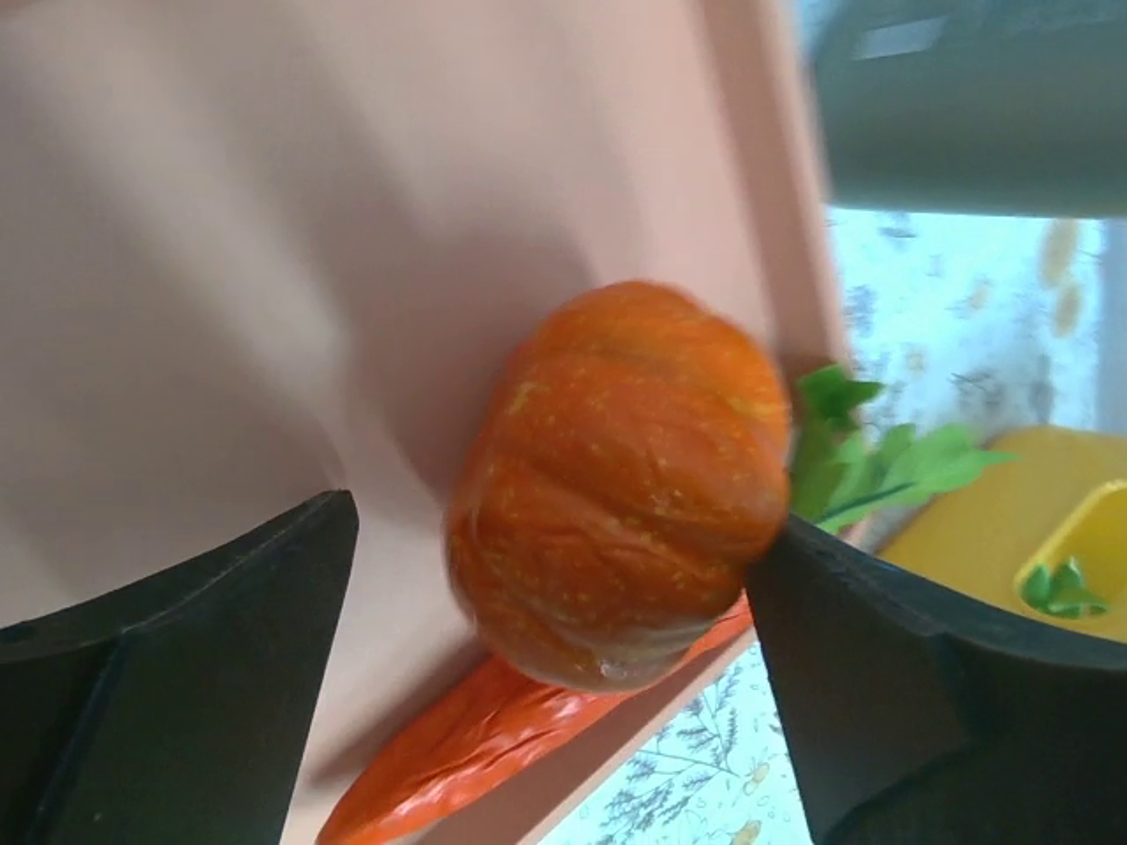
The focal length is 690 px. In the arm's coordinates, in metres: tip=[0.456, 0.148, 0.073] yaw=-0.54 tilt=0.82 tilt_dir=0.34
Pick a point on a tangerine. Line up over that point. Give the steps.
Tangerine: pixel (617, 484)
Going straight down, the gripper lands at: (543, 512)
Error right in the picture ≈ -0.010 m (measured in the arm's xy plane; from this camera angle, the point appears right of the landing spot)
Error up in the picture ≈ 0.019 m
Picture right, in the arm's axes = (cos(yaw), sin(yaw)) = (cos(-0.54), sin(-0.54)) = (0.858, -0.514)
Picture up, in the arm's axes = (-sin(yaw), cos(yaw)) = (0.514, 0.858)
Move = error right × picture right + error up × picture up = -0.010 × (0.858, -0.514) + 0.019 × (0.514, 0.858) = (0.001, 0.021) m
Target = tip + move = (0.456, 0.148) + (0.001, 0.021) = (0.457, 0.169) m
Distance to move = √(0.001² + 0.021²) = 0.021 m
Lined up to begin with (within 0.02 m)? 0.021 ≥ 0.02, so no
